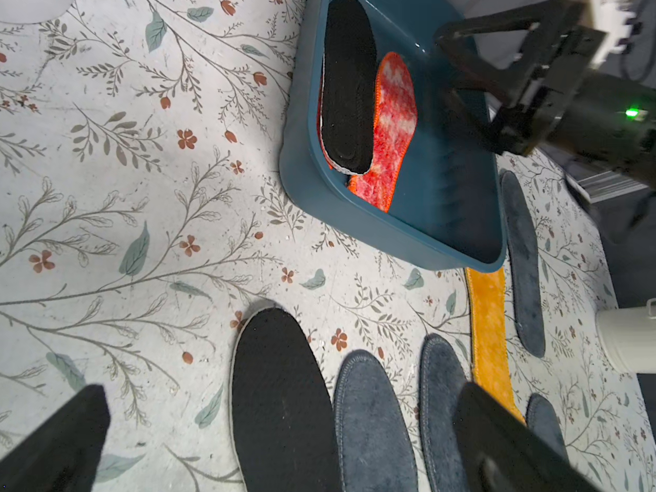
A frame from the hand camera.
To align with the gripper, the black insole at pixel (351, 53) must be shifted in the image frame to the left.
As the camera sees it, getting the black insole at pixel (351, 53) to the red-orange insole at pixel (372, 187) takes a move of 1.6 centimeters to the right, 13.6 centimeters down and 2.7 centimeters back.
